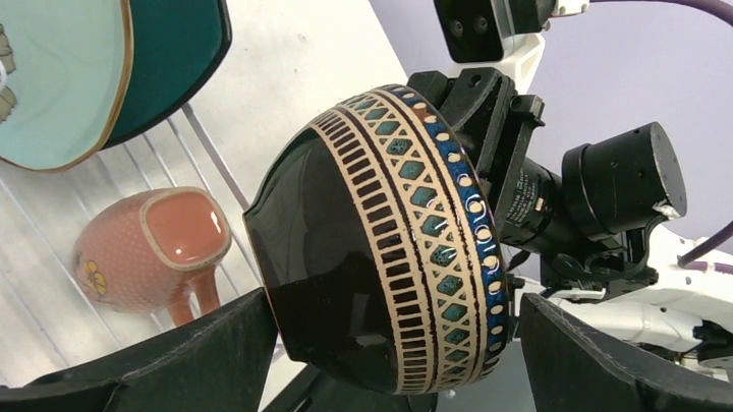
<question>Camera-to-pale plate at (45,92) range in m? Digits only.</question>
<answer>0.265</answer>
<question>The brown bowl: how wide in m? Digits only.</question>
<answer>0.069</answer>
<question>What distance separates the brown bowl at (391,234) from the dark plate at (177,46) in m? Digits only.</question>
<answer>0.232</answer>
